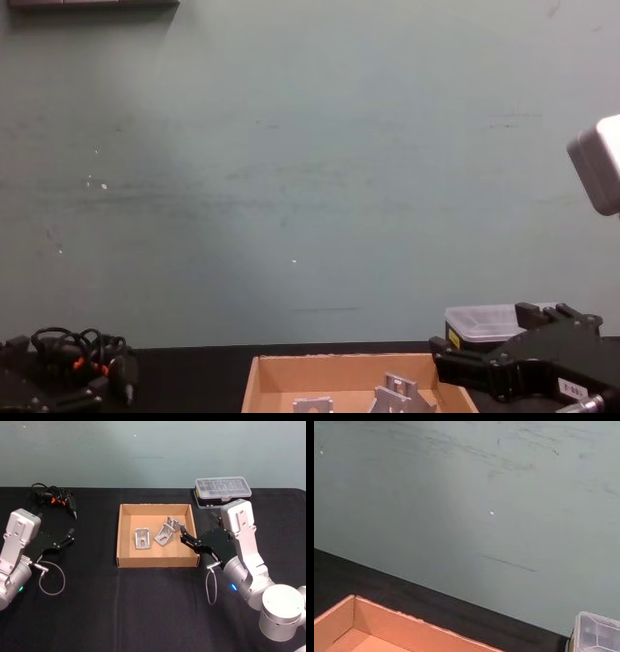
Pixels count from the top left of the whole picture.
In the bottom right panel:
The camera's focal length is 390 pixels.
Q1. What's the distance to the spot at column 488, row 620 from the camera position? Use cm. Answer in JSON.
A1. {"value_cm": 48.0}

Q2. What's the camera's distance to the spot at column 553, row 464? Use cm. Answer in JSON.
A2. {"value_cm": 68.8}

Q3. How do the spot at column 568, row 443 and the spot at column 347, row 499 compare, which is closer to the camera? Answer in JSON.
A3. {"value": "spot at column 568, row 443"}

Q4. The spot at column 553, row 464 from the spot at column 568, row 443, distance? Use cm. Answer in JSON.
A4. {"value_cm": 4.3}

